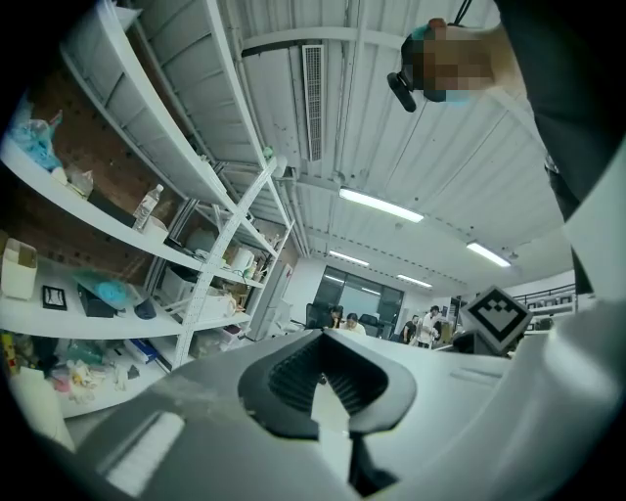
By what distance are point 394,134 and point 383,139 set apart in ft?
0.45

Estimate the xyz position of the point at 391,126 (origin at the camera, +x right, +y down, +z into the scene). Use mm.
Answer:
(785, -1360, 1170)

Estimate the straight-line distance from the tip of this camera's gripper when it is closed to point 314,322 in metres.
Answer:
2.43

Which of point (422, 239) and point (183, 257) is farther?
point (422, 239)

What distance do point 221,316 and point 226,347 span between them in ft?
1.20

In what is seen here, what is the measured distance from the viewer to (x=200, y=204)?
107.8 centimetres

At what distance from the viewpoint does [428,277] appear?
3.81m

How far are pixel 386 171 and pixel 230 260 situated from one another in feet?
7.16

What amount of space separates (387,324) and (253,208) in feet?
18.00

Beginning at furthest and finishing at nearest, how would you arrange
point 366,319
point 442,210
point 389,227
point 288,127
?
point 389,227, point 366,319, point 442,210, point 288,127

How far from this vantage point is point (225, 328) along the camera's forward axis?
124.2 centimetres

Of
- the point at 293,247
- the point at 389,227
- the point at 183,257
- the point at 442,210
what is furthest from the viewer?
the point at 293,247

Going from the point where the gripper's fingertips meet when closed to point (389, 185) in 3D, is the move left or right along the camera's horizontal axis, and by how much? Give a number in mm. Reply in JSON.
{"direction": "right", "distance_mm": 1046}

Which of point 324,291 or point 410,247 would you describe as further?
point 324,291

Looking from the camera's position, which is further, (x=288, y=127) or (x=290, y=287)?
(x=290, y=287)

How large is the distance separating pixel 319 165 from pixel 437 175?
1652 millimetres

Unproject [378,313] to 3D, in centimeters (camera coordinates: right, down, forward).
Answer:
(216.2, 210.4, 486.0)

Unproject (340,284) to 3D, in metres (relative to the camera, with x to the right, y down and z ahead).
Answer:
(0.835, 1.054, 5.179)

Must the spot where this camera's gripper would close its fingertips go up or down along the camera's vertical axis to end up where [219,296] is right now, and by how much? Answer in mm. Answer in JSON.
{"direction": "down", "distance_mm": 273}

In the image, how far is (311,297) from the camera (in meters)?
5.02

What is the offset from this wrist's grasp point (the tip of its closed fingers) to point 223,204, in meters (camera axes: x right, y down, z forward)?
(-0.579, -0.363, 0.672)

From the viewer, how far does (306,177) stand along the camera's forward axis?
7.478ft

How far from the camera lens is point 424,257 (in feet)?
10.73

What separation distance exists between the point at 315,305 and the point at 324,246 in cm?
253.7

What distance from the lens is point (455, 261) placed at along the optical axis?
2795 millimetres

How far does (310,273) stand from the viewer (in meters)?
5.28

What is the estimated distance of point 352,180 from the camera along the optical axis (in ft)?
6.88
